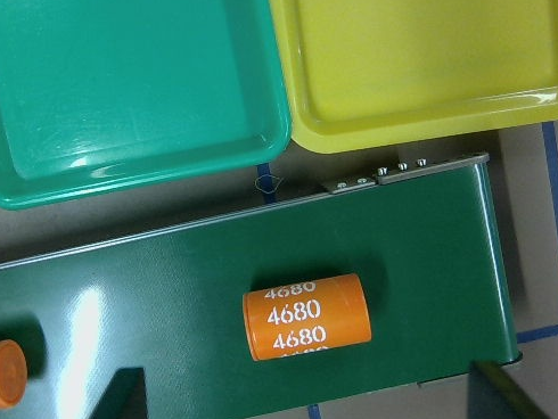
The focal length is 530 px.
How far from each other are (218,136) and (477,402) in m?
0.322

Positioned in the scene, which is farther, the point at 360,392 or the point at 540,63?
the point at 540,63

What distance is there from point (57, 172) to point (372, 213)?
0.256 m

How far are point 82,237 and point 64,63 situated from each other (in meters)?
0.143

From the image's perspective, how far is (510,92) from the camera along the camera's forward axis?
1.417 feet

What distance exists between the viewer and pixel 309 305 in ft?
1.179

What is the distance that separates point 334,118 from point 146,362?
0.777 ft

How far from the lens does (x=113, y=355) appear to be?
1.271ft

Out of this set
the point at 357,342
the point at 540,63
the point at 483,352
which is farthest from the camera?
the point at 540,63

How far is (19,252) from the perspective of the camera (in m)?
0.442

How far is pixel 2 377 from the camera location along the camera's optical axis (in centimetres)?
36.6

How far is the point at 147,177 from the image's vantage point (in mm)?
409

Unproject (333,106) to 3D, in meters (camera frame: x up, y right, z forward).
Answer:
(0.084, 0.044, 0.430)

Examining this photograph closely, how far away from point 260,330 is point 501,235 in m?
0.230

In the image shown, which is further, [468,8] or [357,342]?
[468,8]

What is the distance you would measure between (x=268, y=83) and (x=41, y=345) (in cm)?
25.6

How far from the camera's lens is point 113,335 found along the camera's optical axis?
385 millimetres

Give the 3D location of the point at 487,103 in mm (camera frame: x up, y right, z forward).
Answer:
(85, 167, 424)

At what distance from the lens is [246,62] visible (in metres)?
0.413

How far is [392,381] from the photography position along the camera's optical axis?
1.304 ft

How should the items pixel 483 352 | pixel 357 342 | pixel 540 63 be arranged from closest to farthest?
pixel 357 342
pixel 483 352
pixel 540 63

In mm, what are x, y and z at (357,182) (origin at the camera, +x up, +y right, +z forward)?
(19, 56, 385)

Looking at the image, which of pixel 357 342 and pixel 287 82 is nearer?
pixel 357 342
